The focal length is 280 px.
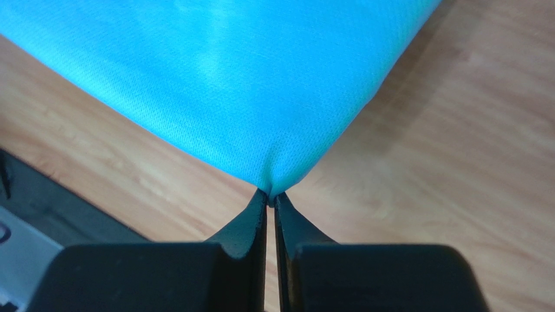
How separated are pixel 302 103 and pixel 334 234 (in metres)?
0.106

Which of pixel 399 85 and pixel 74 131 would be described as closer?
pixel 399 85

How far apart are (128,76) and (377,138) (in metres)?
0.133

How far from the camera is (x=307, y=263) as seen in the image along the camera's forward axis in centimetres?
3.2

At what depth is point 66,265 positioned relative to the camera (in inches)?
1.26

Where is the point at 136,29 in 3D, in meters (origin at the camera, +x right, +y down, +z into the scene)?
(-0.070, -0.065, 0.142)

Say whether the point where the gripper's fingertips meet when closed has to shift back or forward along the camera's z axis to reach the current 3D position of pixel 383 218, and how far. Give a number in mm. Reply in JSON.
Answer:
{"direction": "forward", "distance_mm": 21}

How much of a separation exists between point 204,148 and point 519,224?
16.4 centimetres

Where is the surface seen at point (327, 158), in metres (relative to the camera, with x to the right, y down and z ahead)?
(0.032, 0.002, 0.167)

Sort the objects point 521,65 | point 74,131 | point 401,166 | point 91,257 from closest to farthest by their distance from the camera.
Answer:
point 91,257
point 521,65
point 401,166
point 74,131

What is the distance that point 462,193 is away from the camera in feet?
0.479

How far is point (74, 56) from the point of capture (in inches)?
5.67

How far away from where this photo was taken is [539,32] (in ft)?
0.351

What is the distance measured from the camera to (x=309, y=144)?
0.124 m

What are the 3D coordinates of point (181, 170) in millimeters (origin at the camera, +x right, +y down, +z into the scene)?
(-73, 12, 219)

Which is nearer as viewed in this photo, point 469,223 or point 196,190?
point 469,223

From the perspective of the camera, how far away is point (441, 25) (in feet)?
0.384

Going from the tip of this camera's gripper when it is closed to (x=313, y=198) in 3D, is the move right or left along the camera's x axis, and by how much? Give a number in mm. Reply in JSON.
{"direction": "right", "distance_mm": 27}

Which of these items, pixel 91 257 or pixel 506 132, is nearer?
pixel 91 257

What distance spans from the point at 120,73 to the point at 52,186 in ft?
0.806

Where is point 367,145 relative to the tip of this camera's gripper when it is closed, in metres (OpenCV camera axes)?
(0.052, -0.023, 0.004)

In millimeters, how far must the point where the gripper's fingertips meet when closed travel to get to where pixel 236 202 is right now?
71

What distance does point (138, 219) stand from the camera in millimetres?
275

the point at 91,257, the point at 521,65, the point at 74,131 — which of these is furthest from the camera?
the point at 74,131

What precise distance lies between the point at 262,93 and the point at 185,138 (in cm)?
4.3

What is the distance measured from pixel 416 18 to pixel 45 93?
28.4cm

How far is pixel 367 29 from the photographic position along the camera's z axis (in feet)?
0.382
